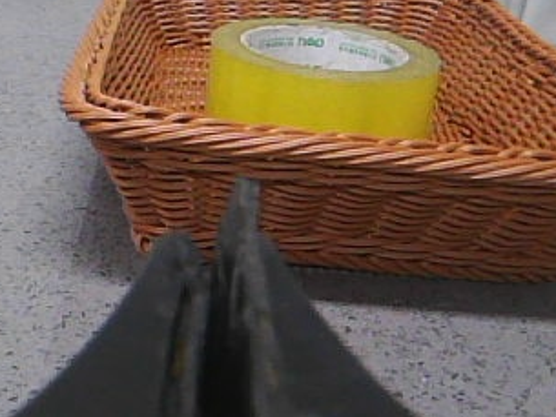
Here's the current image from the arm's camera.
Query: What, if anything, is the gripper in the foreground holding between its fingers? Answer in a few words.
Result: Nothing
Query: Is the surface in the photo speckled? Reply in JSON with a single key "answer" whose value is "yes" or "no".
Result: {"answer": "yes"}
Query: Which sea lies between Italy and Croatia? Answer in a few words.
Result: The Adriatic Sea
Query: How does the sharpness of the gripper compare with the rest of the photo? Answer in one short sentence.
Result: The gripper in the foreground is blurry, while the things behind it are in clearer focus.
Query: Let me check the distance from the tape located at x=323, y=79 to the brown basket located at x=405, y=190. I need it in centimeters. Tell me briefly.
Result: Somewhere around 8.7 centimeters.
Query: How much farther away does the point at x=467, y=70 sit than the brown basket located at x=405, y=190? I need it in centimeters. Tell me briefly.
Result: By about 21.5 centimeters.
